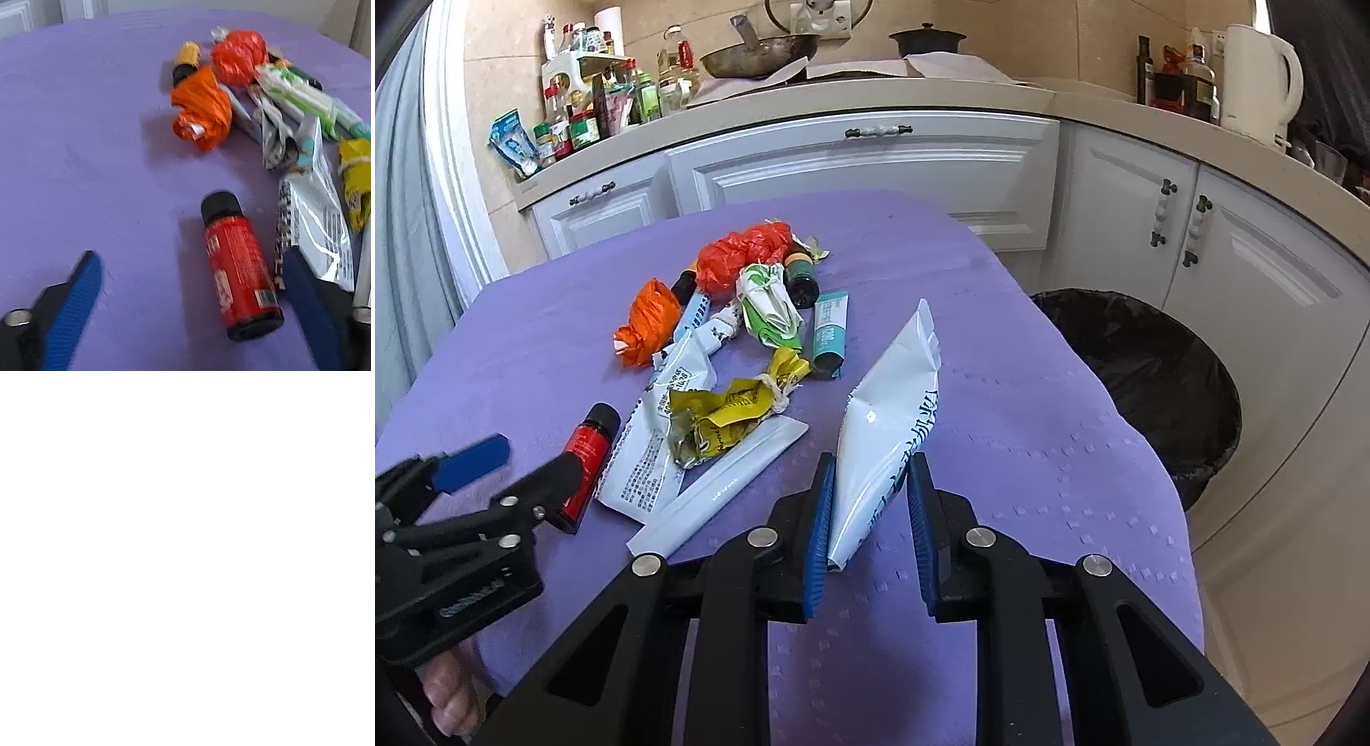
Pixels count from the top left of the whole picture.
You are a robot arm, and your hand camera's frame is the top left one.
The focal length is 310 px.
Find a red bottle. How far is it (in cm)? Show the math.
Position in the image: (240, 267)
Edge pixels: (211, 273), (263, 256)
Span in the image = √((263 - 211)² + (273 - 256)²) = 55 px
True span ≈ 2.2 cm
Depth = focal length · true span / span in the image = 310 · 2.2 / 55 = 12.4 cm
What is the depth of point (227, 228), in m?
0.134
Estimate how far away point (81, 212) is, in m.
0.162
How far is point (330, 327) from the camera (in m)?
0.071
